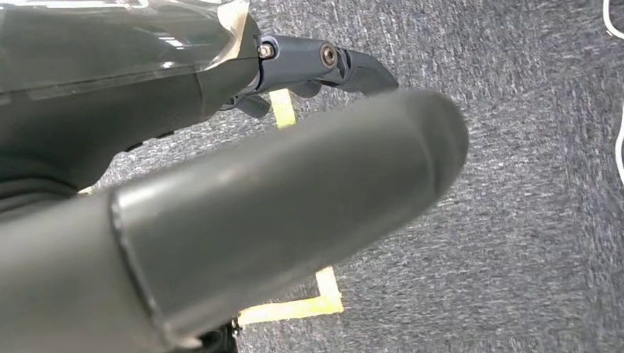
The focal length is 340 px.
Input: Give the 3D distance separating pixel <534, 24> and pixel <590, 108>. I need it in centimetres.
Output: approx. 13.4 cm
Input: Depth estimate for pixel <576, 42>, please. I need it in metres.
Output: approx. 0.429 m
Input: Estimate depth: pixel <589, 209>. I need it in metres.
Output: approx. 0.458 m
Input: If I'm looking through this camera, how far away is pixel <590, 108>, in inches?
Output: approx. 17.3 in
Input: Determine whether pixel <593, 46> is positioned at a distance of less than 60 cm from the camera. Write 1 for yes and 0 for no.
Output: 1
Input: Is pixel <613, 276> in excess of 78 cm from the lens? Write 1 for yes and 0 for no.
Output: 0
